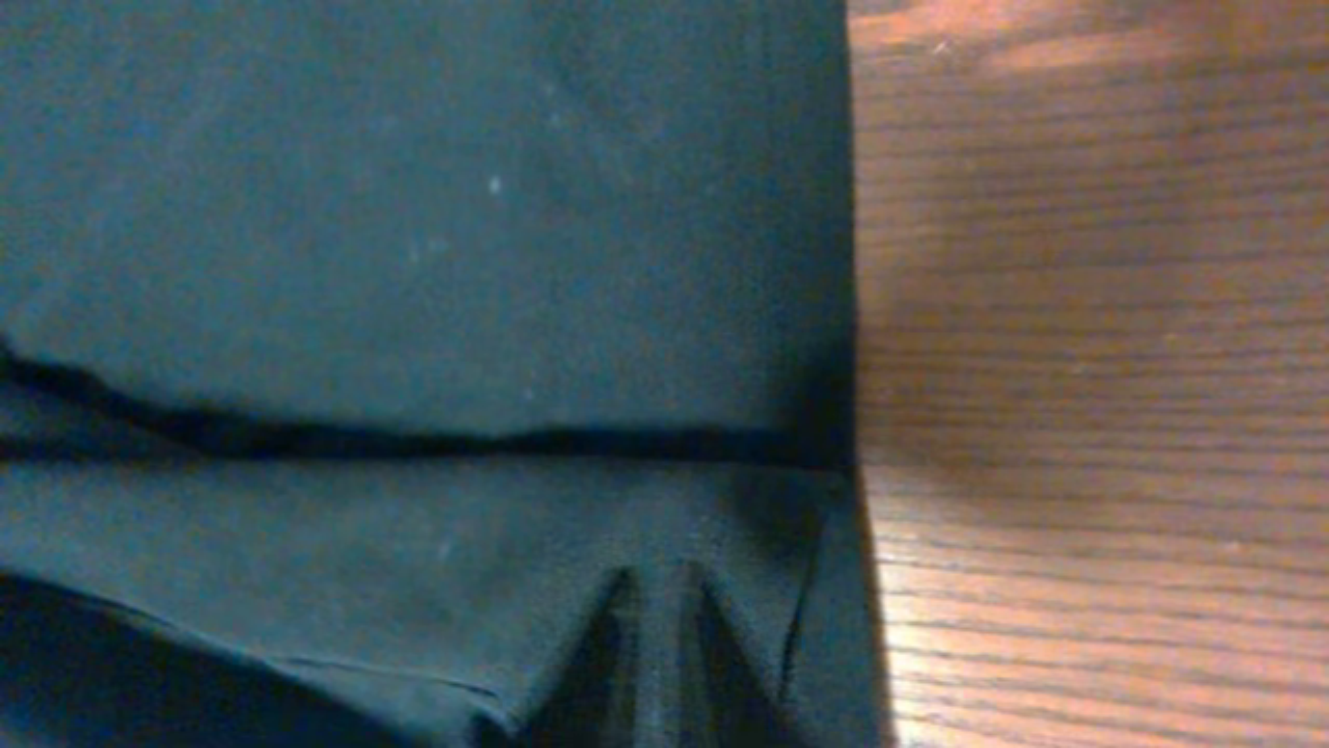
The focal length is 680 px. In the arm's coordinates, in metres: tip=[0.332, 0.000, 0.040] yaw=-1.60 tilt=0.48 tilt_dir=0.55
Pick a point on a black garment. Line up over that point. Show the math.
Black garment: at (426, 262)
Going straight down, the gripper lands at: (720, 531)
Error right in the picture ≈ -0.076 m
Error up in the picture ≈ 0.059 m
Picture right, in the arm's axes = (cos(yaw), sin(yaw)) = (cos(-1.60), sin(-1.60)) = (-0.029, -1.000)
Picture up, in the arm's axes = (-sin(yaw), cos(yaw)) = (1.000, -0.029)
Move = error right × picture right + error up × picture up = -0.076 × (-0.029, -1.000) + 0.059 × (1.000, -0.029) = (0.061, 0.074) m
Goal = tip + move = (0.332, 0.000) + (0.061, 0.074) = (0.393, 0.074) m
Distance to move = √(0.061² + 0.074²) = 0.096 m
Lined up before moving (within 0.02 m)? 0.096 ≥ 0.02, so no
